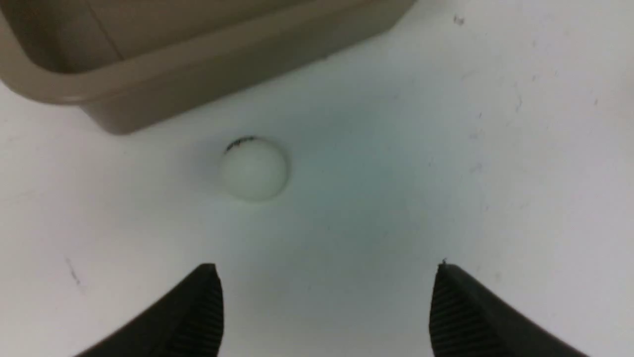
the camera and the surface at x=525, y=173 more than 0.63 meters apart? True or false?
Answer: False
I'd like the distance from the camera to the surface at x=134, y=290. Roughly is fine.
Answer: 0.24 meters
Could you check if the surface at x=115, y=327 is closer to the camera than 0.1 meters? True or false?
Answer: False
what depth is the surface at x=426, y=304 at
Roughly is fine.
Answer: 0.27 meters
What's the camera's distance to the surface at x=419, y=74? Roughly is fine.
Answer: 0.37 meters
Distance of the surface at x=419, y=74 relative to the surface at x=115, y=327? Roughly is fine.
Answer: 0.28 meters
